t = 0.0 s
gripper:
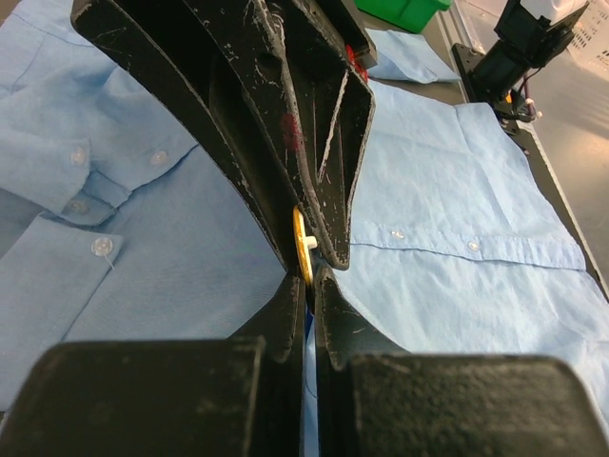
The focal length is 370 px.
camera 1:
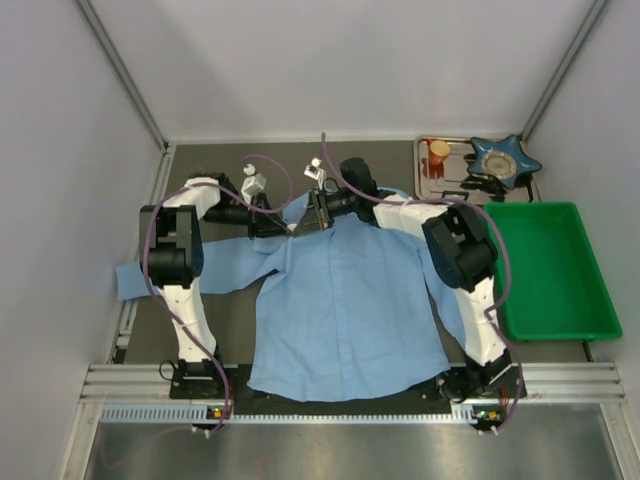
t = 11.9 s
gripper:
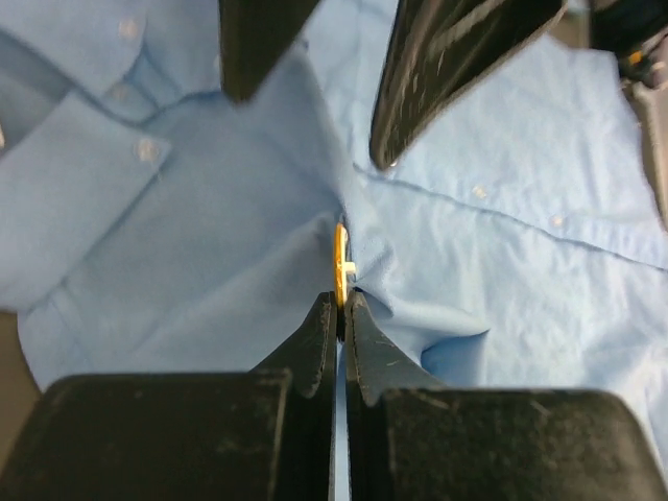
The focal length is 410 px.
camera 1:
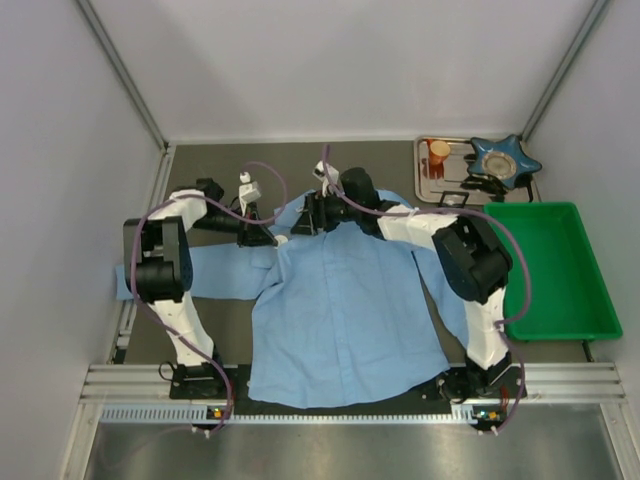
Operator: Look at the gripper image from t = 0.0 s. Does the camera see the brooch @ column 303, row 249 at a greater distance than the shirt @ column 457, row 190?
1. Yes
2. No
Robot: 2
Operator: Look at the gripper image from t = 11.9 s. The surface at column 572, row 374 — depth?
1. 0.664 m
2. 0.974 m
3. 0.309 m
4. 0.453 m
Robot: 3
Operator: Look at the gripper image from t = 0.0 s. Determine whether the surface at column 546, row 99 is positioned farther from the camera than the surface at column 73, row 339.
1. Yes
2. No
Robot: 1
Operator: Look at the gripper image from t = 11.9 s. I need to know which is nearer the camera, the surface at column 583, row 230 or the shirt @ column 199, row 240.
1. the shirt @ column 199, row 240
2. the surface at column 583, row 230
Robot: 1
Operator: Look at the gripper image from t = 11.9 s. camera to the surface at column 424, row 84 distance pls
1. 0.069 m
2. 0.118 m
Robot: 2
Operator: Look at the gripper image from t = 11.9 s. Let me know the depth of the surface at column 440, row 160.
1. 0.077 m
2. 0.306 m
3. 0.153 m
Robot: 2
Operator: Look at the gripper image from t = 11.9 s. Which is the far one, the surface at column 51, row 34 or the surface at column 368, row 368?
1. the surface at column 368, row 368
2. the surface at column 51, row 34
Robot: 2
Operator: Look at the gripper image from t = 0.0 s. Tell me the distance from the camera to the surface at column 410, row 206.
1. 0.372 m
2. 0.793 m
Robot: 1
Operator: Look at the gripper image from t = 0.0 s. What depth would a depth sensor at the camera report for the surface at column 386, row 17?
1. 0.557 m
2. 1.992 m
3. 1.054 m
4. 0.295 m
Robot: 1
